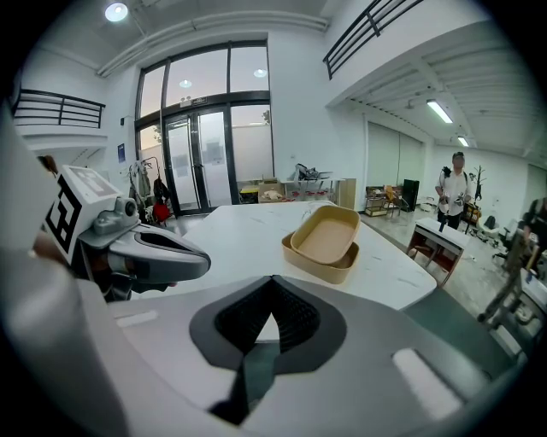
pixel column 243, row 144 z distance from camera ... 2.7 m.
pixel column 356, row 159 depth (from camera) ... 2.8 m.
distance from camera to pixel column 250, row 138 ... 2.6 m.
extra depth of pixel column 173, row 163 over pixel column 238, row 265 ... 2.2 m.
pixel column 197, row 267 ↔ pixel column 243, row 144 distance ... 3.1 m.
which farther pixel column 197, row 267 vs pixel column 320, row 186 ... Pixel column 320, row 186.
